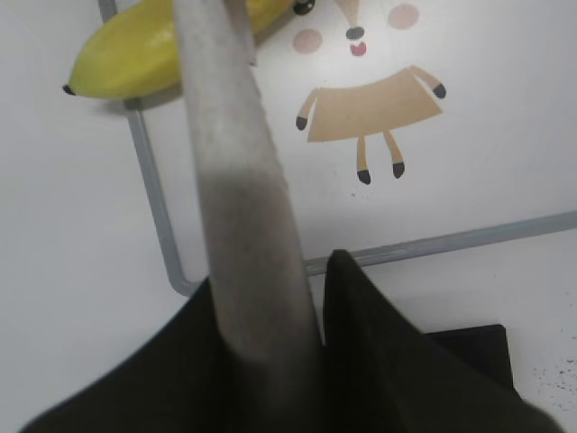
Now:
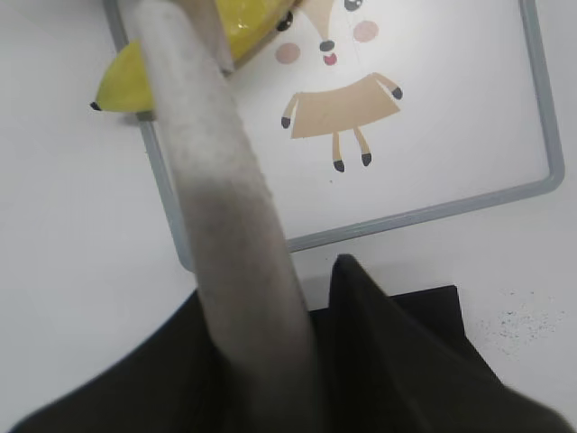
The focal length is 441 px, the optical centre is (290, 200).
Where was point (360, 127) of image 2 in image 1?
[391, 131]
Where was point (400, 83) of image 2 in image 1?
[443, 80]
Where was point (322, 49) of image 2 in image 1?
[349, 36]
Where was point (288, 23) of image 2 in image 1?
[309, 5]
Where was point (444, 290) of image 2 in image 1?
[488, 329]
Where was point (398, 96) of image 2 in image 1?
[441, 95]
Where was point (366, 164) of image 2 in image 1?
[397, 176]
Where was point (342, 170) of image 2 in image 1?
[367, 182]
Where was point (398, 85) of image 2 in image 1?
[440, 81]
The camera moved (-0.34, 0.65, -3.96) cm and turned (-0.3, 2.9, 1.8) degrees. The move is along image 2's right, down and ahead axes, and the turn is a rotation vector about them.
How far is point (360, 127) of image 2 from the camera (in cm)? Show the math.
Match in image 1: (391, 131)
Lens distortion: small
With the camera's turn undone = (391, 131) rotated by (0.3, -2.9, -1.8) degrees = (366, 127)
Disparity in x = 366 - 360 = 6 px, too small to triangulate
Depth ≈ 24.4 cm
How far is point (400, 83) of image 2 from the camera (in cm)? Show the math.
Match in image 1: (443, 80)
Lens distortion: small
With the camera's turn undone = (443, 80) rotated by (0.3, -2.9, -1.8) degrees = (415, 75)
Disparity in x = 415 - 400 = 15 px
Pixels from centre = 415 - 290 = 125 px
Depth = (focal length * move right - pixels from centre * move ahead) / disparity = (441 * (-0.34) - 125 * (-3.96)) / 15 = (-149.94 - (-495)) / 15 = 345.06 / 15 = 23.0 cm
